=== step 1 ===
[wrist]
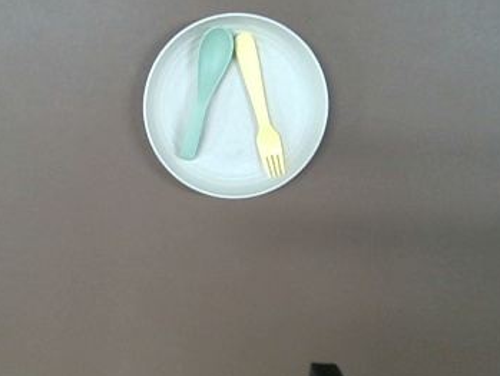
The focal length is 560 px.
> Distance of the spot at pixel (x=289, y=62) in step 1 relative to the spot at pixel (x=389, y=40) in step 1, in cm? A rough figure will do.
11 centimetres
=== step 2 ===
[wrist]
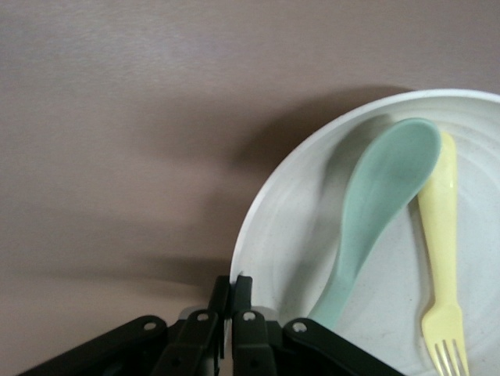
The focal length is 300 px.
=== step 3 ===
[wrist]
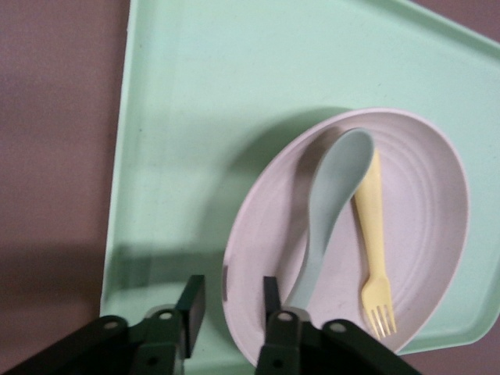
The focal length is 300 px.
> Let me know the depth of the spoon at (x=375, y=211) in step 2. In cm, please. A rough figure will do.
15 centimetres
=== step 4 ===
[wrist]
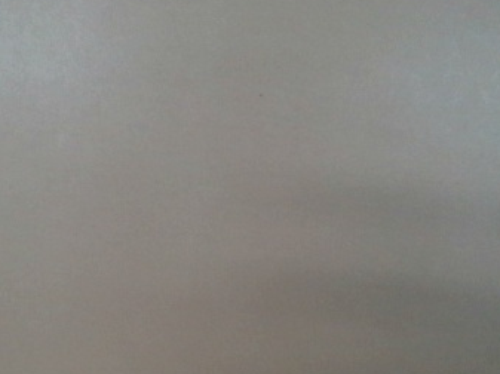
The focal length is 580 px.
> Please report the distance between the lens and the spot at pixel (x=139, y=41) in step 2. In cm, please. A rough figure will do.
14 centimetres
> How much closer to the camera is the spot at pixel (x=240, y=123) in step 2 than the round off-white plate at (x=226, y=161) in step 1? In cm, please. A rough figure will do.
49 centimetres
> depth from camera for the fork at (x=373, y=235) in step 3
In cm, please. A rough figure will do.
22 centimetres
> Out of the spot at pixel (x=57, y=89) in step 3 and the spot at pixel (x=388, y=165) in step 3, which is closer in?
the spot at pixel (x=57, y=89) in step 3
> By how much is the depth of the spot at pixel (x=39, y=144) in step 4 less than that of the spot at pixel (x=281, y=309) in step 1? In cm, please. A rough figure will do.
13 centimetres
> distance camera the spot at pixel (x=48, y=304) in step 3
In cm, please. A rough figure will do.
16 centimetres
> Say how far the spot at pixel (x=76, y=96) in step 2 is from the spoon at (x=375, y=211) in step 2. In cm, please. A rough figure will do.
15 centimetres
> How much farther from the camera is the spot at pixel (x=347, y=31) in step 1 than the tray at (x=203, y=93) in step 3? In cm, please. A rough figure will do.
46 centimetres
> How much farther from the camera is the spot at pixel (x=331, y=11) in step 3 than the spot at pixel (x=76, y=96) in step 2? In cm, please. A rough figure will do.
4 centimetres
